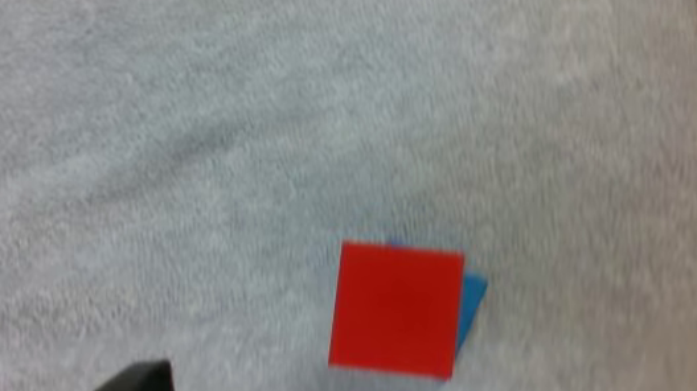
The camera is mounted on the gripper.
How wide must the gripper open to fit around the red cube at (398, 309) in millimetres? About 39 mm, judging by the image.
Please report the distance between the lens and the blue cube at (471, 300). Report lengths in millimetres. 315 mm, roughly.
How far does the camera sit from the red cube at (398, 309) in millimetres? Approximately 254 mm.
